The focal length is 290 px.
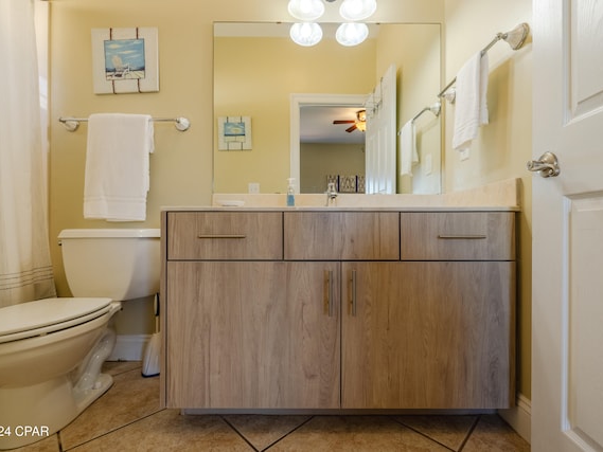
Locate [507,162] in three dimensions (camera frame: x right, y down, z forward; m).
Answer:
(0.77, -0.24, 1.06)

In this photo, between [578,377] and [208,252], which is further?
[208,252]

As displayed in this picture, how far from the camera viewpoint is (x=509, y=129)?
1.04 m

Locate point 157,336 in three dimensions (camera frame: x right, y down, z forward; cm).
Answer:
(-72, 55, 148)

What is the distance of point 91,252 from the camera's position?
4.45ft

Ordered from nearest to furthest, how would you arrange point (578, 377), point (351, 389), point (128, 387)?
point (578, 377) < point (351, 389) < point (128, 387)

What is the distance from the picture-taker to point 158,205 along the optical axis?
1.65 metres

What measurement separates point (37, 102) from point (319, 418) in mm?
1953

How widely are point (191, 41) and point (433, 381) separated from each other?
197cm

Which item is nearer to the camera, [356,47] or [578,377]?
[578,377]

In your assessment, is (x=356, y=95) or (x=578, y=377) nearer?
(x=578, y=377)

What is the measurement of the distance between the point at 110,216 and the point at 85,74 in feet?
2.73

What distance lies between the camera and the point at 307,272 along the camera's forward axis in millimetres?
1008

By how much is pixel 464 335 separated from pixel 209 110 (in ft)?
5.25

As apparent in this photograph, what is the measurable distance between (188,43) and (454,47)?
1.40m

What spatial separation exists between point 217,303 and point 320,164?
0.89 m

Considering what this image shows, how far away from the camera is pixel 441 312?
98cm

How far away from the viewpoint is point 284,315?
1004mm

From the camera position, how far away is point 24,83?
142 centimetres

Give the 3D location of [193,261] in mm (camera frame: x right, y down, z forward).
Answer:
(-370, 124, 1018)

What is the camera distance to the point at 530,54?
937 millimetres

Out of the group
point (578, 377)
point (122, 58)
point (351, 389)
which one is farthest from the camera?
point (122, 58)

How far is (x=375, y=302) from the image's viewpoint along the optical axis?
99 centimetres
